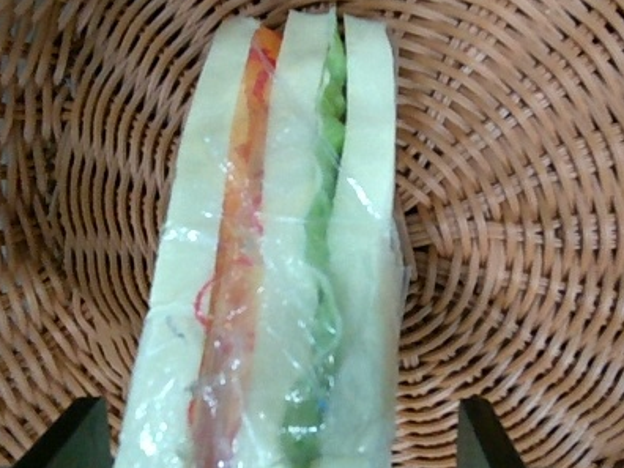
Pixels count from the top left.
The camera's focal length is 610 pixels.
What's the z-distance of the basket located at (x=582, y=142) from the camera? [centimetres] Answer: ~16.7cm
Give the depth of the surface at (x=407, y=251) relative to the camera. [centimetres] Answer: ~18.3cm
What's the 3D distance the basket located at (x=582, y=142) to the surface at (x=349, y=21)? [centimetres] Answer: ~7.3cm
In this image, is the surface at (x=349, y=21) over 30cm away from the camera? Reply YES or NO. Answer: NO
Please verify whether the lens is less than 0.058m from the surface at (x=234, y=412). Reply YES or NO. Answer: NO
